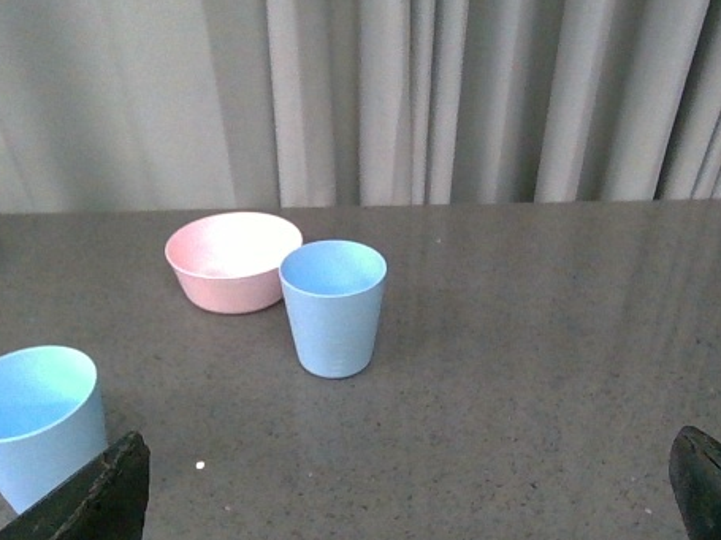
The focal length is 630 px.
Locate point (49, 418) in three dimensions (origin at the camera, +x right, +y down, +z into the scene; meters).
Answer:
(-0.194, 0.093, 0.386)

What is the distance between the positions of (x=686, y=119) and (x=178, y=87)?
551 mm

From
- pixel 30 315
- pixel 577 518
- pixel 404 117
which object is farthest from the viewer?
pixel 404 117

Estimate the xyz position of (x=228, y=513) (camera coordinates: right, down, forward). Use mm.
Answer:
(-77, 143, 362)

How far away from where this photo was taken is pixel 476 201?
0.765 m

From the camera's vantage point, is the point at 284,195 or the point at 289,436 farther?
the point at 284,195

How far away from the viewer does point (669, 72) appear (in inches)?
26.03

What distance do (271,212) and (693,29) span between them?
0.471m

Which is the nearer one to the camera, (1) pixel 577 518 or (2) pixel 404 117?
(1) pixel 577 518

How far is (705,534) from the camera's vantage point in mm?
89

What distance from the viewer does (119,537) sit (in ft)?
0.281

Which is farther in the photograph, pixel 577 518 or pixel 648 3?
pixel 648 3

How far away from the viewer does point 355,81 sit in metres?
0.681

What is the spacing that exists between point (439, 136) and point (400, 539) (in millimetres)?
460

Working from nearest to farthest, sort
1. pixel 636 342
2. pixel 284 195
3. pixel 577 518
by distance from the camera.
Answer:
pixel 577 518 < pixel 636 342 < pixel 284 195

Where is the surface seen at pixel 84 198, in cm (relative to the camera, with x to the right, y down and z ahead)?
(-32.4, -8.3, 74.1)

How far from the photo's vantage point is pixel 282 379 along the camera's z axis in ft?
1.535

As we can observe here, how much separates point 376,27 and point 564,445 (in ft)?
1.422

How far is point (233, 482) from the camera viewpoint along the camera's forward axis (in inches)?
15.03

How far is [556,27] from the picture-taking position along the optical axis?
2.221ft

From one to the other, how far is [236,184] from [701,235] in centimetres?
51.1

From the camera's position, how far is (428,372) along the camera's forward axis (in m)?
0.474

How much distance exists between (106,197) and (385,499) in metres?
0.535
